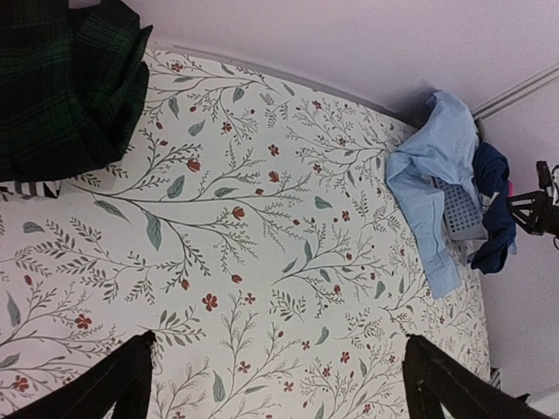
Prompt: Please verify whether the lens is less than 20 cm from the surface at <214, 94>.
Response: No

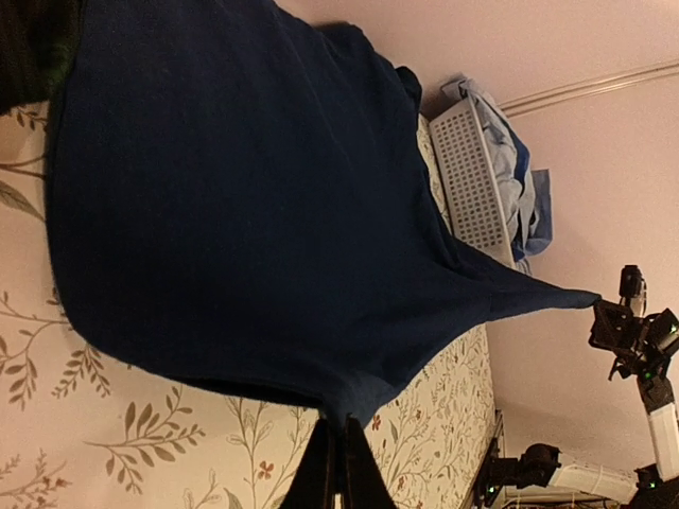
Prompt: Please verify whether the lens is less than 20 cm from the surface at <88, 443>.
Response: Yes

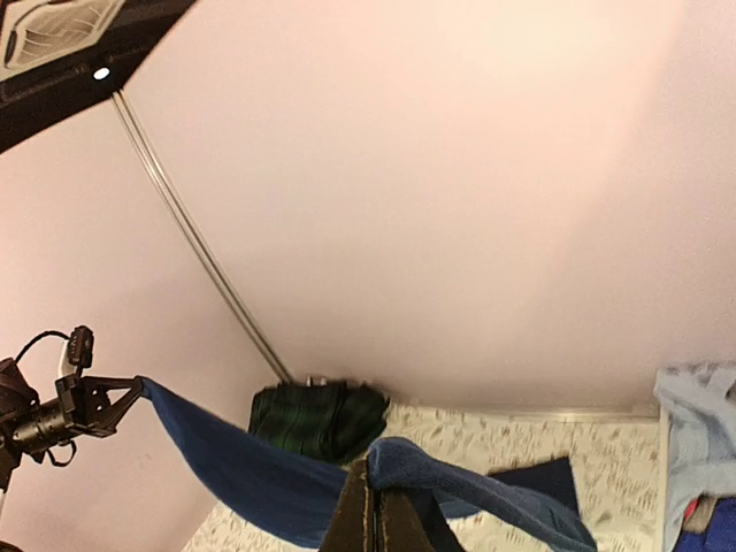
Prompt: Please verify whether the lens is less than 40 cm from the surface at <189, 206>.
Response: No

